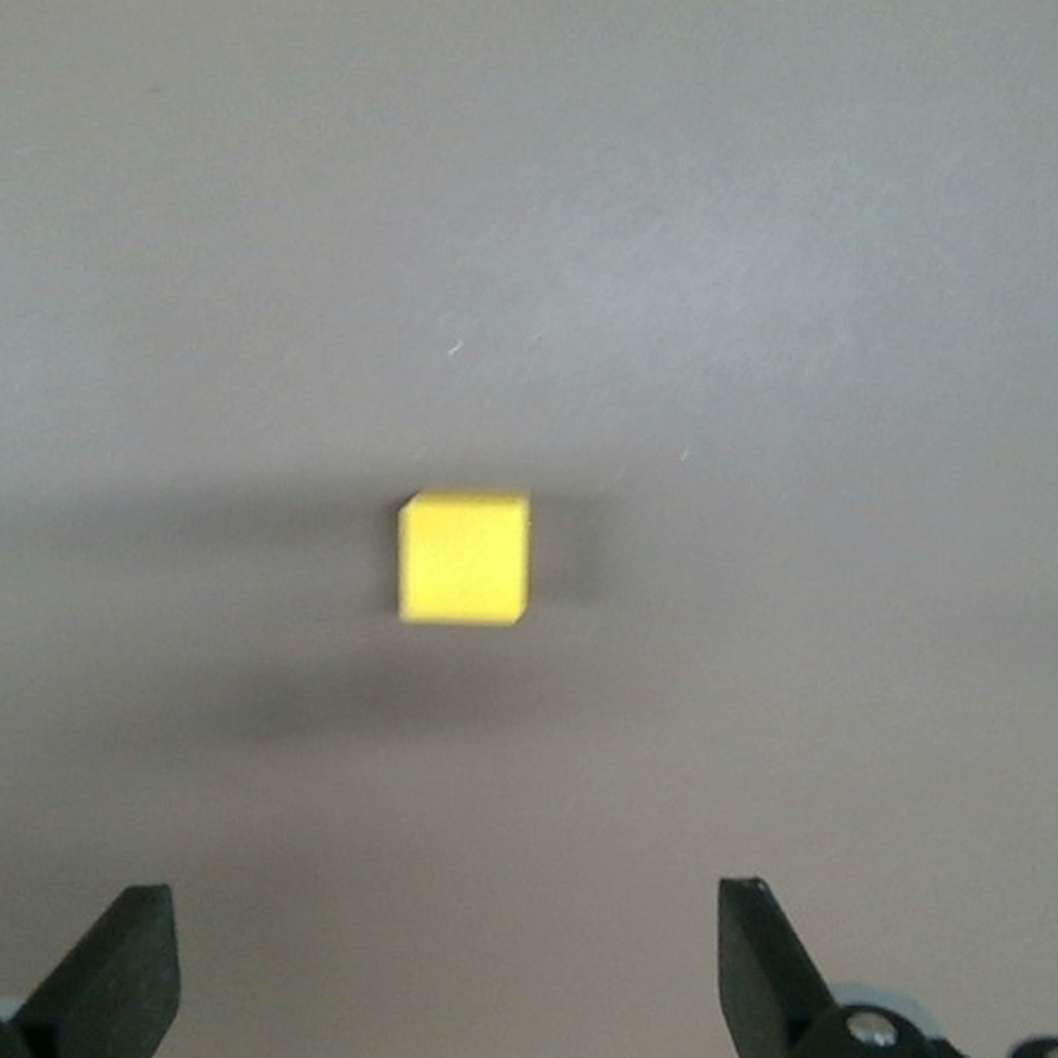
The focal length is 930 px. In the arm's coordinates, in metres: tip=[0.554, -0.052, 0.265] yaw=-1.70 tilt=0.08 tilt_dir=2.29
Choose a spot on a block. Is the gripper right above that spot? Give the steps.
Block: at (463, 542)
Spot straight below the gripper: (504, 615)
Error right in the picture ≈ -0.016 m
Error up in the picture ≈ 0.031 m
Picture right, in the arm's axes = (cos(yaw), sin(yaw)) = (cos(-1.70), sin(-1.70)) = (-0.129, -0.992)
Picture up, in the arm's axes = (-sin(yaw), cos(yaw)) = (0.992, -0.129)
Move = error right * picture right + error up * picture up = -0.016 * (-0.129, -0.992) + 0.031 * (0.992, -0.129) = (0.033, 0.012) m
Target = tip + move = (0.554, -0.052) + (0.033, 0.012) = (0.587, -0.040) m
Length of the move = sqrt(0.033^2 + 0.012^2) = 0.035 m
Lined up (within 0.02 m)? 0.035 >= 0.02, so no
